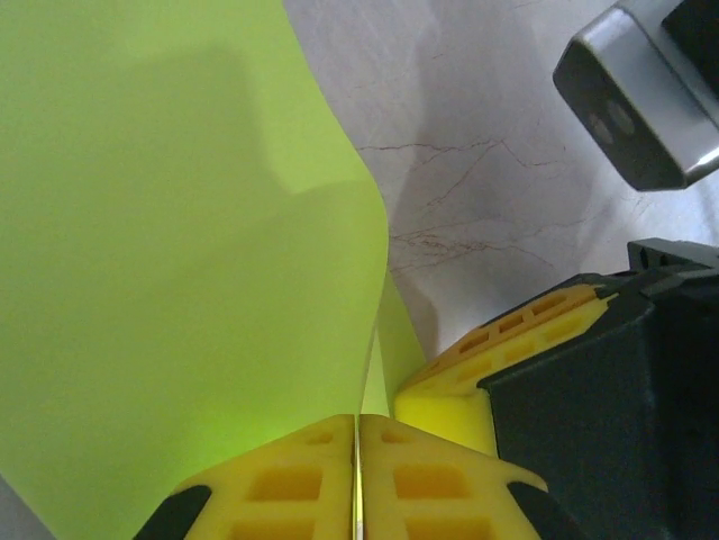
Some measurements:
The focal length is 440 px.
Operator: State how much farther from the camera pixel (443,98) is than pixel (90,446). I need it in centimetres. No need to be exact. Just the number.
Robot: 5
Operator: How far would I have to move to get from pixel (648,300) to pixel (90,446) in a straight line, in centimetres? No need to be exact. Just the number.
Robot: 12
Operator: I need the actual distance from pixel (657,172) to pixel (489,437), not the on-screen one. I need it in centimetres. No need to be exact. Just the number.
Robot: 8
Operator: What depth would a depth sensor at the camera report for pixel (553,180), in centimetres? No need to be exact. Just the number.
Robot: 17
